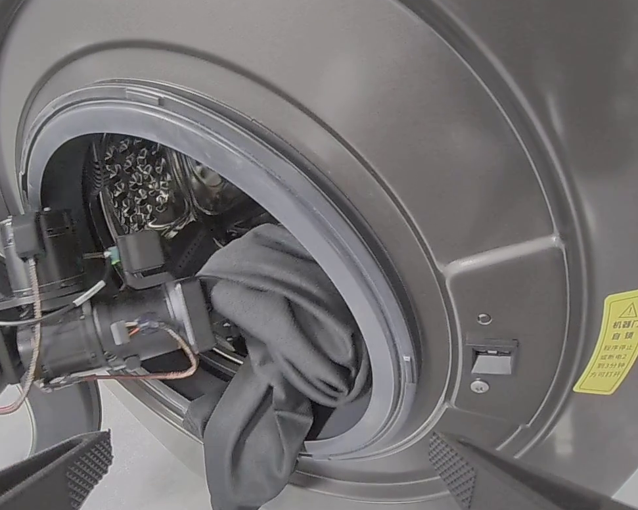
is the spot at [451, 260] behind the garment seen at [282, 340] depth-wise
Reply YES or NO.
NO
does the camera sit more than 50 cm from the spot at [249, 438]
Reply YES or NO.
NO
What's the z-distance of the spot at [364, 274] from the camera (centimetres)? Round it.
13 cm
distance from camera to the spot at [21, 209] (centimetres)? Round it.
24 cm
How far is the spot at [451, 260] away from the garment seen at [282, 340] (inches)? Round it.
5 in
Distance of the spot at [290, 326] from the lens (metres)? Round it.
0.21 m
